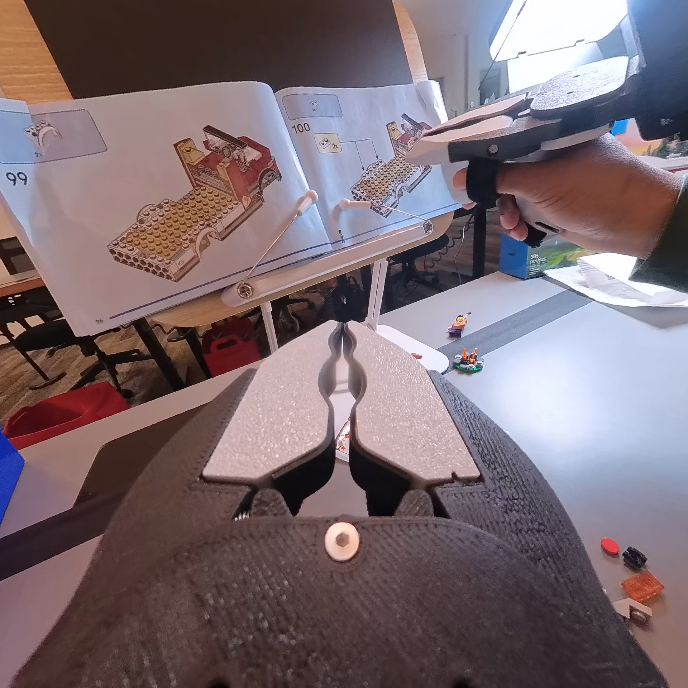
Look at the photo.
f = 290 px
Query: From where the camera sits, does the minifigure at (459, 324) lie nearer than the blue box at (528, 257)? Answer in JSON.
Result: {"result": true}
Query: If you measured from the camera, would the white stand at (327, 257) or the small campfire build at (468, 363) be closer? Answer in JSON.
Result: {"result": "white stand"}
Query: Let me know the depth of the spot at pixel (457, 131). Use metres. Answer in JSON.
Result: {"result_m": 0.228}
